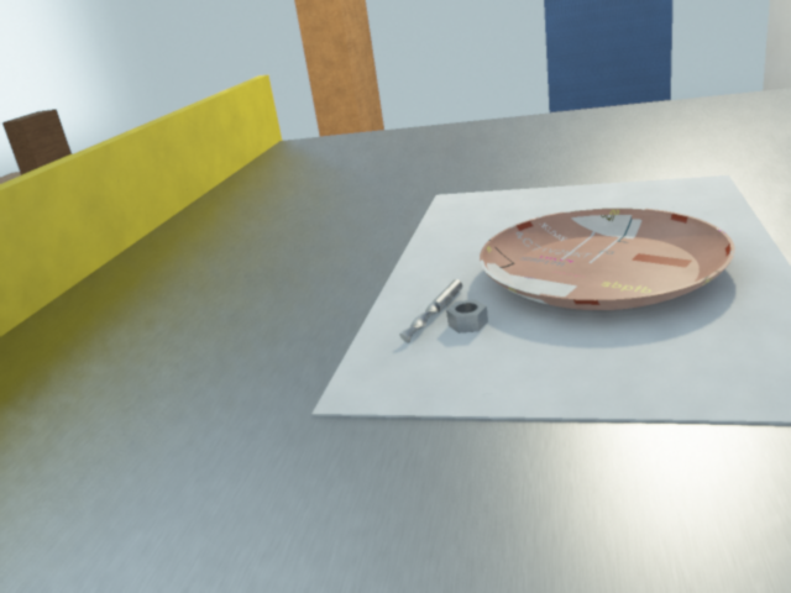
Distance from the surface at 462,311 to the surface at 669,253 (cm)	18.8 cm
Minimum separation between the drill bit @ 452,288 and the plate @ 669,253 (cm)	2.1 cm
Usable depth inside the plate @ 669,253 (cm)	1.9 cm
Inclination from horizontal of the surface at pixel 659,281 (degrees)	0°
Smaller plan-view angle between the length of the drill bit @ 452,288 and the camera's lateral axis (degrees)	61°
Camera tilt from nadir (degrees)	66°
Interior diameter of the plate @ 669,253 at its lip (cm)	18.8 cm
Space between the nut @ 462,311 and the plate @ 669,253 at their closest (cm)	2.3 cm
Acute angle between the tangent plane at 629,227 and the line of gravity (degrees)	56°
